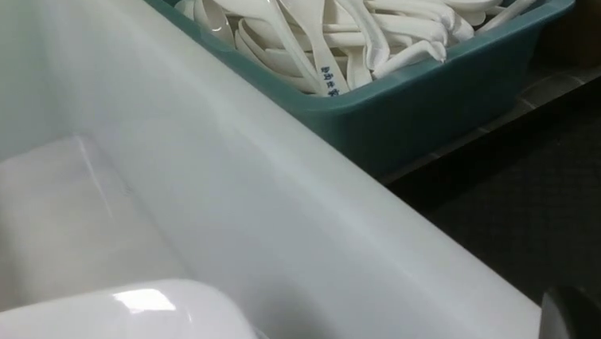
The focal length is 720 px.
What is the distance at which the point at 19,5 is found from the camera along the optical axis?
19.97 inches

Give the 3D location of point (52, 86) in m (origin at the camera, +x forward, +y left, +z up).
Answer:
(0.543, 0.184, 0.062)

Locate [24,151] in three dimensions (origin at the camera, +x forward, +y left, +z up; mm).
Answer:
(555, 209, 14)

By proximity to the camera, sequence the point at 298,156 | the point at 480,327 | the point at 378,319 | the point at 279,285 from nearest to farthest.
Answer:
the point at 480,327 < the point at 378,319 < the point at 298,156 < the point at 279,285

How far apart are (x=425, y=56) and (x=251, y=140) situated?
0.178 meters

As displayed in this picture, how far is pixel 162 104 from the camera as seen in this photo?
1.193 ft

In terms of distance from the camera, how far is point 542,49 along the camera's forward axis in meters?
0.587

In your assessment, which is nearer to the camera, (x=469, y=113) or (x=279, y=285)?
(x=279, y=285)

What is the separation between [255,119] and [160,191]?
158mm

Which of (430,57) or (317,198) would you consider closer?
(317,198)

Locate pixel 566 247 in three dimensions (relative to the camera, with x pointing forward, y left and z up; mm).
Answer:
(403, -150, -44)

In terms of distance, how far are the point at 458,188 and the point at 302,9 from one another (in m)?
0.169

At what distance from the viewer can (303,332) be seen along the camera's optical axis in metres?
0.295

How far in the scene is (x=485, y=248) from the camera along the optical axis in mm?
411

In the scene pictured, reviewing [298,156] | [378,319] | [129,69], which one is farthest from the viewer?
[129,69]

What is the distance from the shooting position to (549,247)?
0.405m

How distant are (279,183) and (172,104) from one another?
0.349 feet

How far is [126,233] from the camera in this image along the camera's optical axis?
463mm

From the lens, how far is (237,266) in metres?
0.343

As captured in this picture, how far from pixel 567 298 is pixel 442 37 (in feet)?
1.170

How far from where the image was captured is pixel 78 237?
46.6 centimetres

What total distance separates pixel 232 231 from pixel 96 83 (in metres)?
0.196
